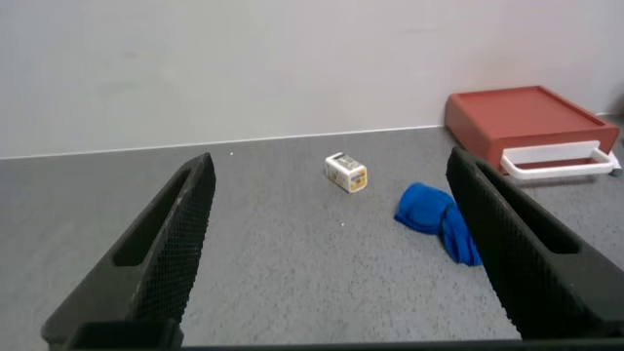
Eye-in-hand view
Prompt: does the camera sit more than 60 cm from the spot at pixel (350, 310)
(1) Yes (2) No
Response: 2

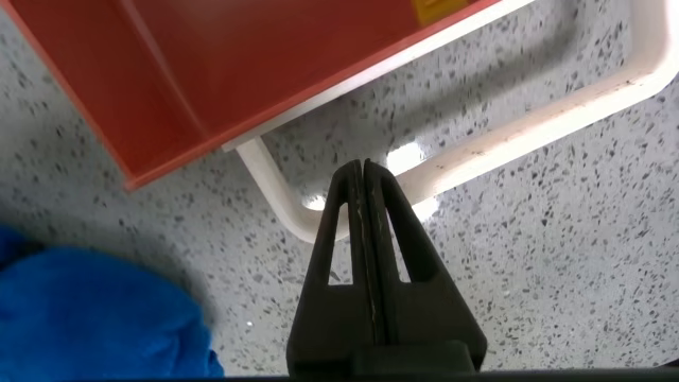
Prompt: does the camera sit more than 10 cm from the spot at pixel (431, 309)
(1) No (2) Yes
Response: 1

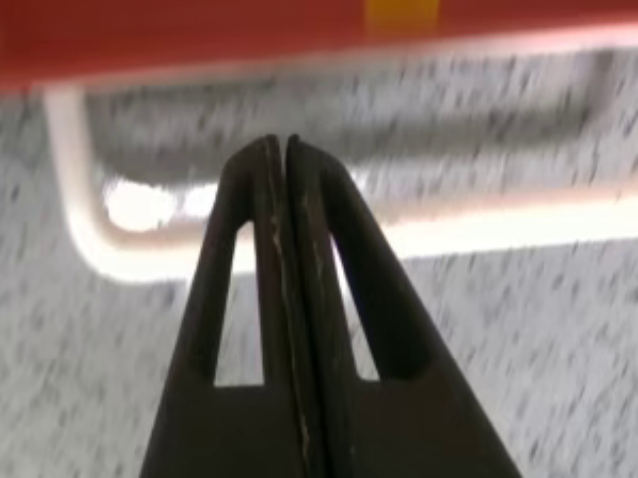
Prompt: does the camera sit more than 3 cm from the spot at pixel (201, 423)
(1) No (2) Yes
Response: 2

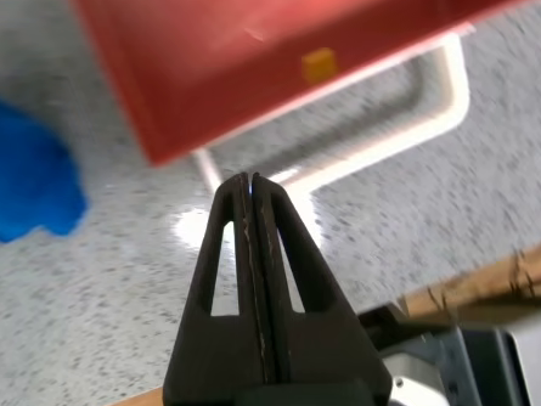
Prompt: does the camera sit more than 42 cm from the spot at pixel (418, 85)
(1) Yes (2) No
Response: 2

